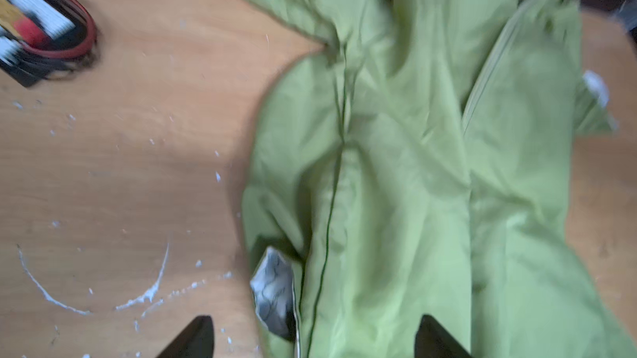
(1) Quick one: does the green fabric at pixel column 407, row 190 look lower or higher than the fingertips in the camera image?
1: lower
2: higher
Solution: 2
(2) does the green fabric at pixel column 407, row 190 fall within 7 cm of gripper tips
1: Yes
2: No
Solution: 2
